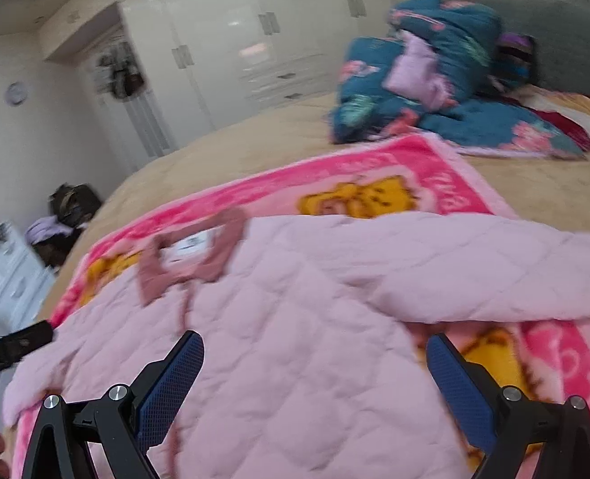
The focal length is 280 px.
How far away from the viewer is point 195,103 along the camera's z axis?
7.191 ft

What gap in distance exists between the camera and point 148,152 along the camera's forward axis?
292.2 cm

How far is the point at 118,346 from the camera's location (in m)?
0.35

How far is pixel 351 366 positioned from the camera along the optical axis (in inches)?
9.16

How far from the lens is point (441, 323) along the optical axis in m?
0.25

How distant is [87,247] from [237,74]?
77.92 inches

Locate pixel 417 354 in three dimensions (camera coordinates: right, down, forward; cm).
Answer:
(11.7, 11.1, 23.0)

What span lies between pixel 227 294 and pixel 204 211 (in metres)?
0.33

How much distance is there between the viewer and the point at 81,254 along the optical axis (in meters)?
0.80

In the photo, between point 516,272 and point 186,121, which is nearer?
point 516,272

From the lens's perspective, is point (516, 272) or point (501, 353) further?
point (516, 272)

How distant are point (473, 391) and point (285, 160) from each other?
78.5 centimetres

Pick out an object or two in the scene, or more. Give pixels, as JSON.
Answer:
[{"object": "headboard", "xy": [587, 54]}]

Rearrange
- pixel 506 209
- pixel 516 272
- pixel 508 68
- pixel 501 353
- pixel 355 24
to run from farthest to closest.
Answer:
pixel 355 24
pixel 508 68
pixel 506 209
pixel 516 272
pixel 501 353

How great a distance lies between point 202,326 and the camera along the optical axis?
0.34 m

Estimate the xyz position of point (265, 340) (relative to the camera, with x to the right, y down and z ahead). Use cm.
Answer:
(-3.4, 11.2, 29.1)

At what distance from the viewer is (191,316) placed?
0.36 meters

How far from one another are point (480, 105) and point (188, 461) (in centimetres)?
97.8
